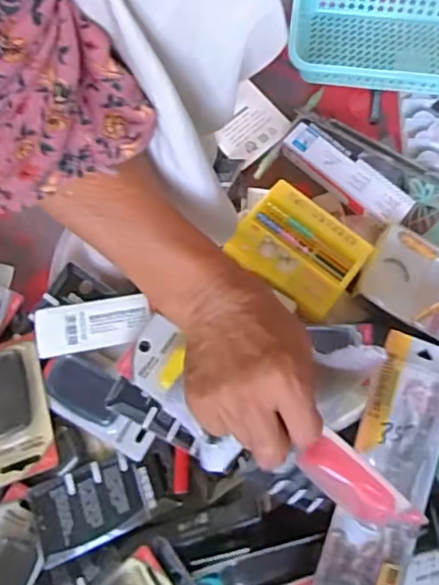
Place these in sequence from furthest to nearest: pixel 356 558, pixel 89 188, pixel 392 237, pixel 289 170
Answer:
pixel 289 170 > pixel 392 237 > pixel 356 558 > pixel 89 188

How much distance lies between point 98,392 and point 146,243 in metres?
0.20

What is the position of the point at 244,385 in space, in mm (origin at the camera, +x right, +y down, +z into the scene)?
(15, 50, 334)

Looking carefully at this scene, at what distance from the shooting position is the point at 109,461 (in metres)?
0.51

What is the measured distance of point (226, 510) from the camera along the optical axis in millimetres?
469

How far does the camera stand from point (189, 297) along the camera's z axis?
362 millimetres

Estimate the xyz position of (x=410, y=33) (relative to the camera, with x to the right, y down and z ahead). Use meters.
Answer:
(0.219, -0.297, 0.605)

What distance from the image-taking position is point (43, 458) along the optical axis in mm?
502

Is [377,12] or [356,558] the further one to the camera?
[377,12]

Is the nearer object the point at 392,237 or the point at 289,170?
the point at 392,237

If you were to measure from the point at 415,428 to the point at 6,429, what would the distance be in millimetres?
323

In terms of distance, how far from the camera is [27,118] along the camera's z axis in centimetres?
28.7

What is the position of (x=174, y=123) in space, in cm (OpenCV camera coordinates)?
(-2.5, -9.3, 30.9)

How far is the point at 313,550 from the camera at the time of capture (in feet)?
1.60

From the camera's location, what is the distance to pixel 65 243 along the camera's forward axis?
1.862ft

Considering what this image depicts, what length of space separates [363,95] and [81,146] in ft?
1.34

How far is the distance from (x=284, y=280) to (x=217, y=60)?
249mm

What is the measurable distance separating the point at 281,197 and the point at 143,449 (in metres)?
0.25

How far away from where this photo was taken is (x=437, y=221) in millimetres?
554

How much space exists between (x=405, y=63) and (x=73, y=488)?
52.7 centimetres

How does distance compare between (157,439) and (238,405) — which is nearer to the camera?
(238,405)

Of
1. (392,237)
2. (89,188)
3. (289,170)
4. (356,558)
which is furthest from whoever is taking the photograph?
(289,170)

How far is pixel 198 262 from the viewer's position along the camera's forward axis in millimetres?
355
